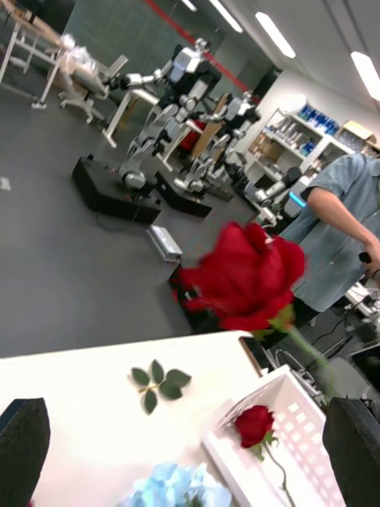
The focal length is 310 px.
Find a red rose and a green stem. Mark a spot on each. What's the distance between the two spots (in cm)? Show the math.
Red rose: at (252, 426), depth ≈ 60.6 cm
Green stem: at (267, 447), depth ≈ 65.0 cm
Difference across the image ≈ 8.1 cm
Depth difference = 65.0 - 60.6 = 4.4 cm
Total distance = sqrt(difference across the image^2 + depth difference^2) = sqrt(8.1^2 + 4.4^2) = 9.2 cm
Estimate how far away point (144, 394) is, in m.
0.59
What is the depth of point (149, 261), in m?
2.50
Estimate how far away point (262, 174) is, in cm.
546.0
